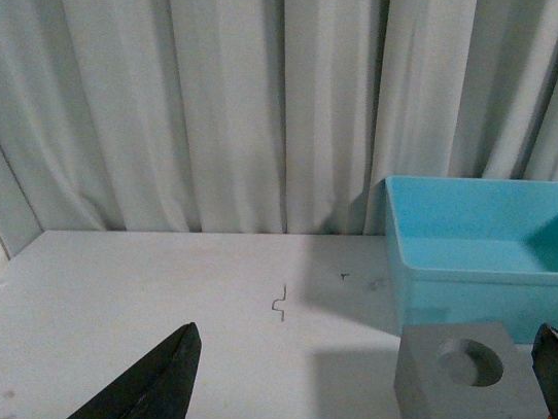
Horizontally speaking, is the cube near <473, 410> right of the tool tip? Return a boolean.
true

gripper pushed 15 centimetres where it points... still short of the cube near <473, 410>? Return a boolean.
false

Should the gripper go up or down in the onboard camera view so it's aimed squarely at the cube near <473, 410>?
down

